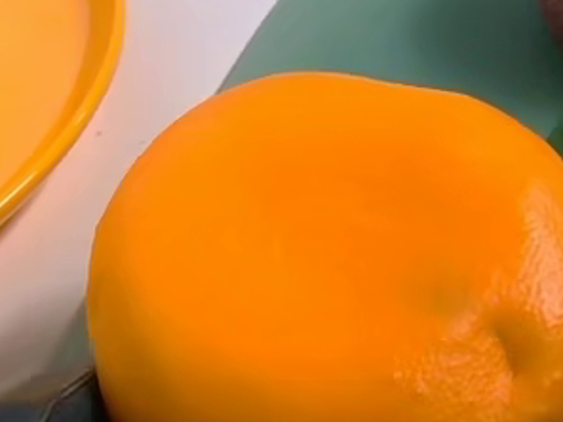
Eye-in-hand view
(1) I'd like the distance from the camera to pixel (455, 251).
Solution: around 8.3 cm
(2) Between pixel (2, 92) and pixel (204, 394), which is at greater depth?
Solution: pixel (2, 92)
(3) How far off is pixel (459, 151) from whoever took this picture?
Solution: around 9.1 cm
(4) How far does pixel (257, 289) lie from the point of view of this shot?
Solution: around 8.2 cm
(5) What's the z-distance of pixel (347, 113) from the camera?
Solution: around 9.7 cm
